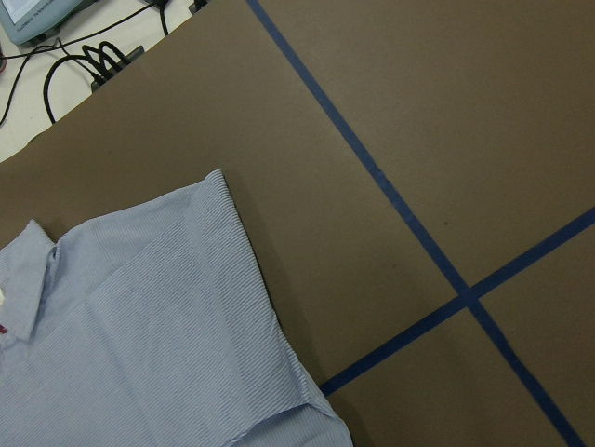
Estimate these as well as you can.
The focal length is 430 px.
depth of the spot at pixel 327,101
Approximately 40.7 cm.

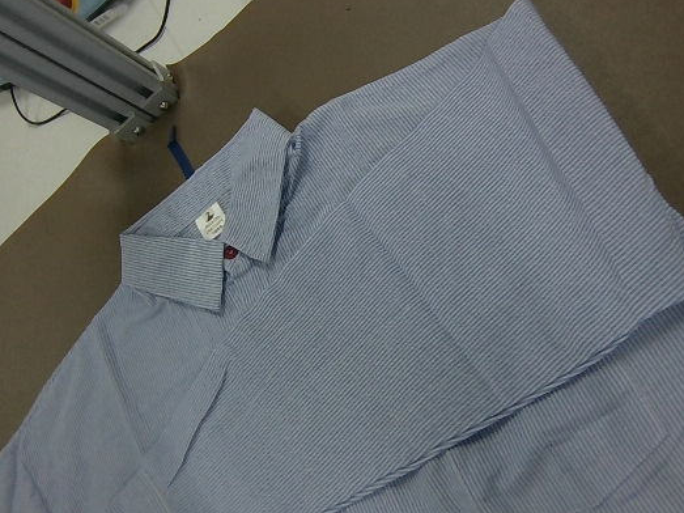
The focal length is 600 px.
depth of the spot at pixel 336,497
Approximately 39.7 cm.

